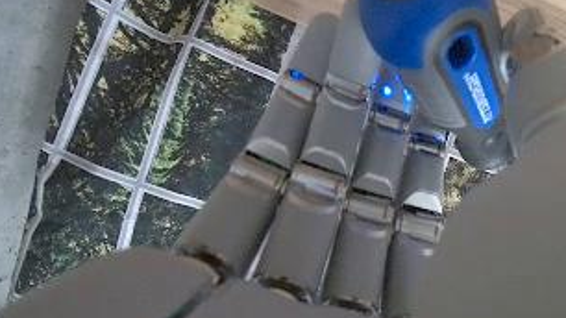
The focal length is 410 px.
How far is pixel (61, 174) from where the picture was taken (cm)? About 69.4 centimetres from the camera.
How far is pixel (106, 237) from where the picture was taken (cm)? About 67.7 centimetres from the camera.
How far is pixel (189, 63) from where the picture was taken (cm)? About 66.0 centimetres from the camera.
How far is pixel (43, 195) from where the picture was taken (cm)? About 70.1 centimetres from the camera.
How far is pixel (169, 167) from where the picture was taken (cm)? About 66.1 centimetres from the camera.
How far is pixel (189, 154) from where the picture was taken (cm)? About 65.7 centimetres from the camera.
